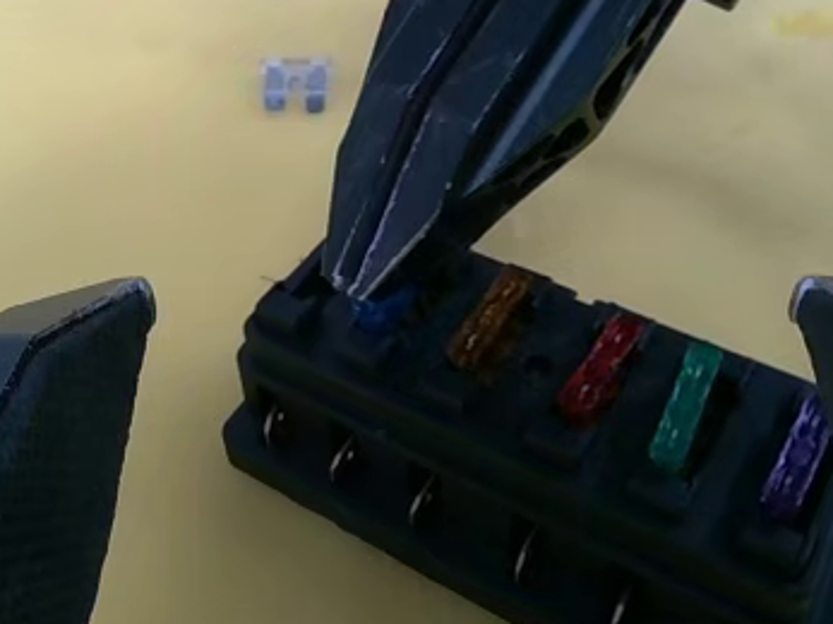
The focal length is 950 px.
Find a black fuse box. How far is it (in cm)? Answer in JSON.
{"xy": [656, 574], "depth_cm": 12.4}
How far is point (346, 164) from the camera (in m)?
0.142
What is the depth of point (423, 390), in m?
0.138
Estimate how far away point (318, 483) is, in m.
0.153
